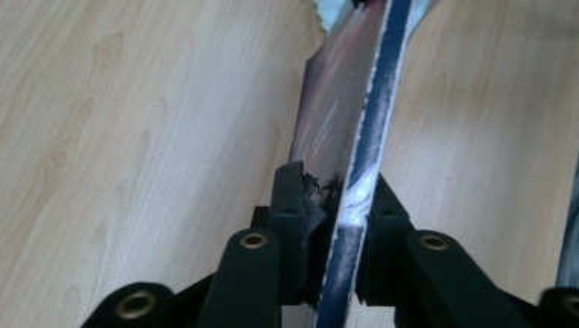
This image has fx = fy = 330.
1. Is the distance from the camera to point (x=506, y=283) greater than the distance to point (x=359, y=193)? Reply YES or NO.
YES
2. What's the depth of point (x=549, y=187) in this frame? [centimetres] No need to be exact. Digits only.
28
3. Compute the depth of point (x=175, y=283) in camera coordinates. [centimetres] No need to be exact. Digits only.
26
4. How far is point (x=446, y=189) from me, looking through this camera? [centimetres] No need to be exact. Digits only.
28
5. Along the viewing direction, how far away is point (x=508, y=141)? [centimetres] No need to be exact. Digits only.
29
